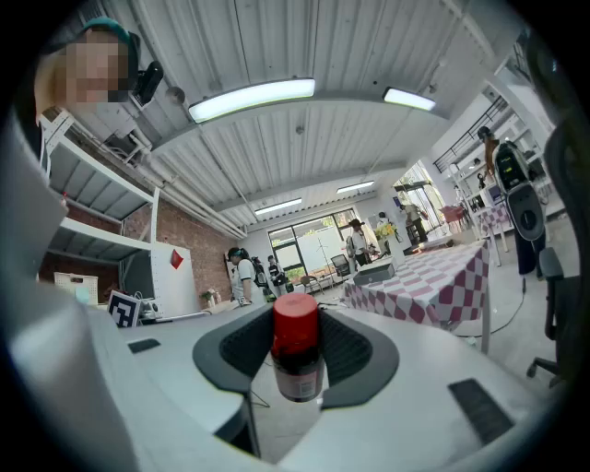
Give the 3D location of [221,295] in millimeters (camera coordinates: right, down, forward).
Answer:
(-1667, 1450, 2804)

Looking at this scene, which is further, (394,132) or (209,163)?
(394,132)

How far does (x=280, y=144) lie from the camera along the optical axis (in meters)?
2.110

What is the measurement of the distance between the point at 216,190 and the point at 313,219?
3329 millimetres

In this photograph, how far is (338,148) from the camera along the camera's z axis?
2.564m

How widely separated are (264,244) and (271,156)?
123.29 inches

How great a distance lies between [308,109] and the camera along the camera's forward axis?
1.589 meters

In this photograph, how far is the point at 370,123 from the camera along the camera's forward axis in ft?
6.569

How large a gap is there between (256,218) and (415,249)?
5.630 meters

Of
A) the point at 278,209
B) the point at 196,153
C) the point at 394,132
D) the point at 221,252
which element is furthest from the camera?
the point at 278,209

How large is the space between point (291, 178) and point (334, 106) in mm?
1769

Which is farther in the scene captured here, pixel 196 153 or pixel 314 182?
pixel 314 182

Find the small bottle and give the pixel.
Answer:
(297, 355)

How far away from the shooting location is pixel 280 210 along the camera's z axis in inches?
179.78

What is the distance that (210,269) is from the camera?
273.1 cm

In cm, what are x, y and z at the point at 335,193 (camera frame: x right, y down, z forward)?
(137.1, -132.6, 456.5)

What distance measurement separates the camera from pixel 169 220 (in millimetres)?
1834

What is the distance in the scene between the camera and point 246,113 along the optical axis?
1268 mm
